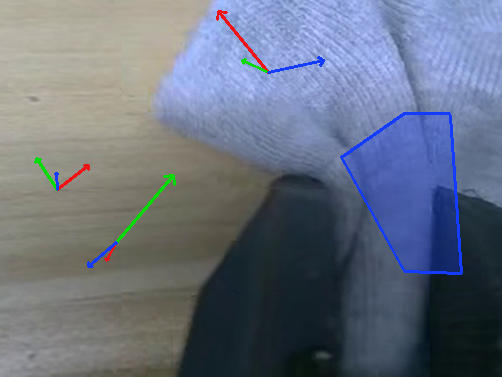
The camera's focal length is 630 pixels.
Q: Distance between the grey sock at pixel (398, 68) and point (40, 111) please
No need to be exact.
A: 3 inches
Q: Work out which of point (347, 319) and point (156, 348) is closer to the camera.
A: Point (347, 319)
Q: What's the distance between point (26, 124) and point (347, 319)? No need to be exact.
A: 3 inches
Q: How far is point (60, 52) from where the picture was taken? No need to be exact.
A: 5 inches
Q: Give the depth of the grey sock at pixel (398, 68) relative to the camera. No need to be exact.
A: 4 inches
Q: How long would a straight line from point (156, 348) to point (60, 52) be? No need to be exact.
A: 2 inches
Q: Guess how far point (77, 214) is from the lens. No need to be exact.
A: 5 inches
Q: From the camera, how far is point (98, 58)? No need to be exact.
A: 5 inches
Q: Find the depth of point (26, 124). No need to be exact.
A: 5 inches
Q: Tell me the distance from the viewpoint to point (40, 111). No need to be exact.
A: 5 inches
